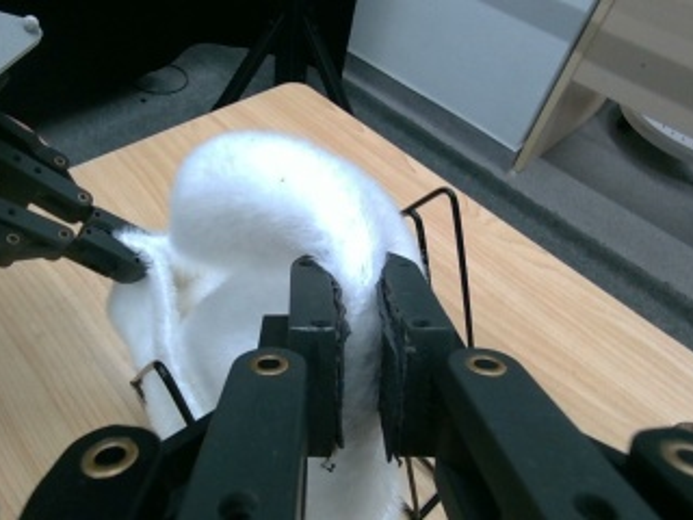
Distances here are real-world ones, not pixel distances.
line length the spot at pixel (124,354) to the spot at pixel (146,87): 153.0 centimetres
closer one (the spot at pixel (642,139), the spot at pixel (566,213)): the spot at pixel (566,213)
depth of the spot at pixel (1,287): 35.6 centimetres
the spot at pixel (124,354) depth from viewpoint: 33.8 centimetres
